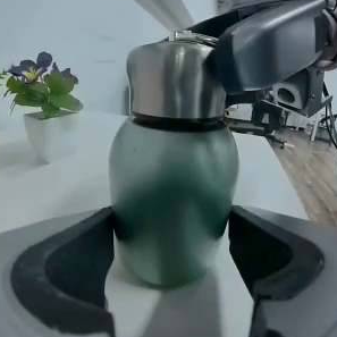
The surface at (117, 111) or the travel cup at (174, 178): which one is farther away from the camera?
The surface at (117, 111)
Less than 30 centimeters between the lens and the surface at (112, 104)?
No
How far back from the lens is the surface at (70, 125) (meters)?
0.228 meters
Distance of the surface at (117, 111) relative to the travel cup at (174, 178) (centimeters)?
84.9 centimeters
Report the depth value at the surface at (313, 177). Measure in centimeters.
164.5 centimeters
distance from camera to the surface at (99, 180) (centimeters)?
21.0 centimeters
